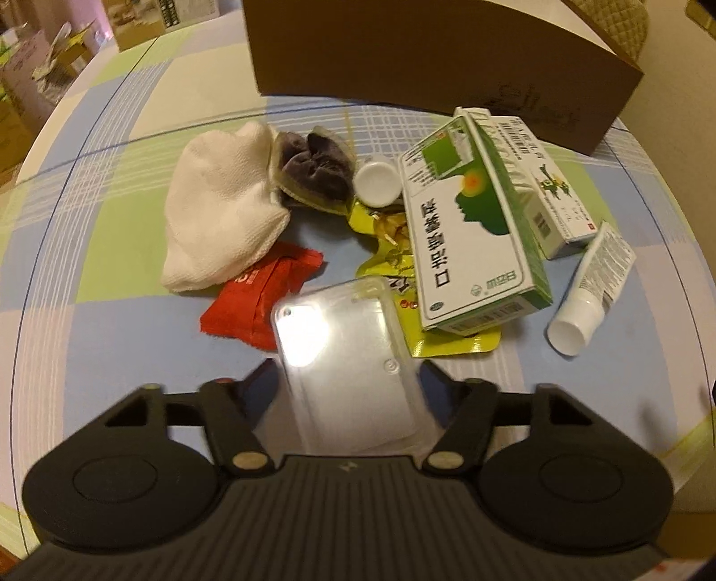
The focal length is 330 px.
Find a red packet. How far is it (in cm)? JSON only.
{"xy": [240, 313], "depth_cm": 16.3}
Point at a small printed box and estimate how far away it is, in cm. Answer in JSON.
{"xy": [481, 277], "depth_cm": 13.2}
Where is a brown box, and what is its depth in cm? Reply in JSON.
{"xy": [433, 55], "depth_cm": 21.4}
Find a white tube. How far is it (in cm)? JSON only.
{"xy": [607, 261], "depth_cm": 19.6}
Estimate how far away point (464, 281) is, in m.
0.138
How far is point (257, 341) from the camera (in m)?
0.167
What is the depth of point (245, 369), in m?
0.172
